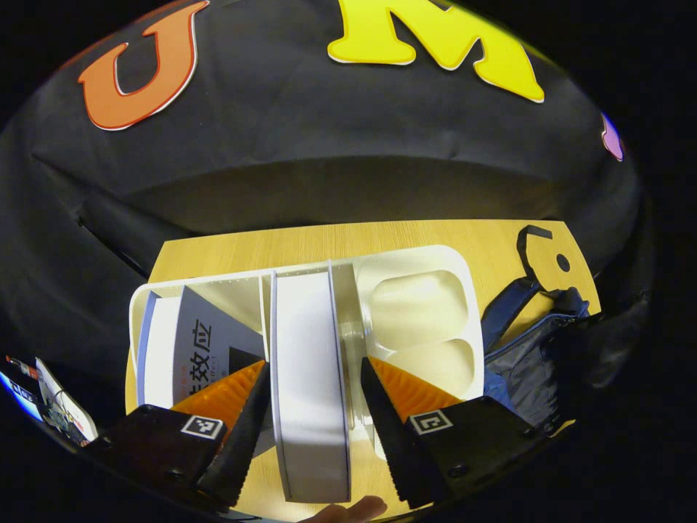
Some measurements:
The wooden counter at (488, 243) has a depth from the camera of 16.9 inches.
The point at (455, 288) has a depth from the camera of 7.7 inches.
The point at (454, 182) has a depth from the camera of 13.9 inches.
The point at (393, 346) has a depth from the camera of 6.6 inches.
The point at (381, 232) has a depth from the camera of 17.2 inches.
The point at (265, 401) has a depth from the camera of 4.1 inches.
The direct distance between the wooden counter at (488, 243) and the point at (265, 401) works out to 19.6 inches.
